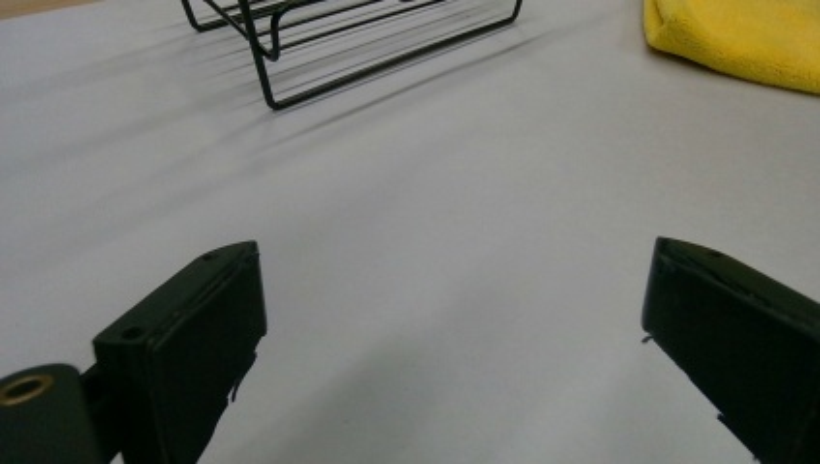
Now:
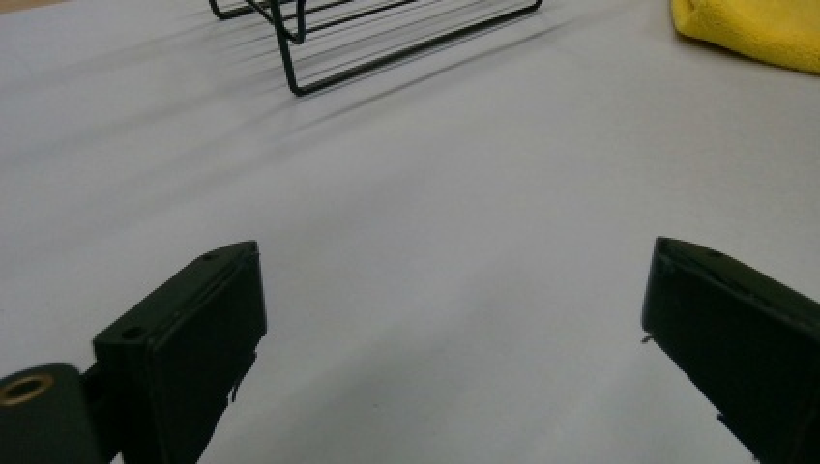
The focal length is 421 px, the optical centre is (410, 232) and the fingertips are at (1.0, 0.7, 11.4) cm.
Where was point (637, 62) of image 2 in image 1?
[610, 75]
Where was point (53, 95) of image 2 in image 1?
[26, 109]
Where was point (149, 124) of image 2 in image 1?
[126, 139]
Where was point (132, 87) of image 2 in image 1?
[108, 101]
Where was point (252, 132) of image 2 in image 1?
[230, 146]
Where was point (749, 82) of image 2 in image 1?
[716, 94]
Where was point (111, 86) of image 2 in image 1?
[86, 99]
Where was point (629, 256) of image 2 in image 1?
[616, 259]
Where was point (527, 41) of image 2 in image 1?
[503, 54]
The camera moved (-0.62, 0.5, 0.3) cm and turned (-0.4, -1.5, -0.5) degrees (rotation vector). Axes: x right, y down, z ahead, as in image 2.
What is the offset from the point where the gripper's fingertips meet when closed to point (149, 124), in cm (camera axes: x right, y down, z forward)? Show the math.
In image 1: (126, 139)
Lens distortion: small
Without the rotation = (126, 139) rotated by (0.4, 1.5, 0.5) degrees = (142, 135)
Parallax in y = 135 − 124 = 11 px
Pixels from centre = 135 − 232 = -97 px
Depth = (focal length × move down − pixels from centre × move ahead) / parallax = (421 × 0.5 − (-97) × 0.3) / 11 = (210.5 − (-29.1)) / 11 = 239.6 / 11 = 21.8 cm
Right of the camera ≈ -13.7 cm
Down from the camera ≈ -5.6 cm
From the fingertips = (right, down, depth) − fingertips = (-13.7, -5.6, 21.8) − (1.0, 0.7, 11.4) = (-14.7, -6.3, 10.4) cm
Between the fingers? no
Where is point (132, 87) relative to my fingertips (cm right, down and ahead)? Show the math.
In image 1: (108, 101)
Lens distortion: small, but the shift is too small to rely on once the turn is undone
Depth ≈ 22.7 cm
Right of the camera ≈ -15.2 cm
Down from the camera ≈ -7.9 cm
From the fingertips = (right, down, depth) − fingertips = (-15.2, -7.9, 22.7) − (1.0, 0.7, 11.4) = (-16.2, -8.6, 11.3) cm
Between the fingers? no
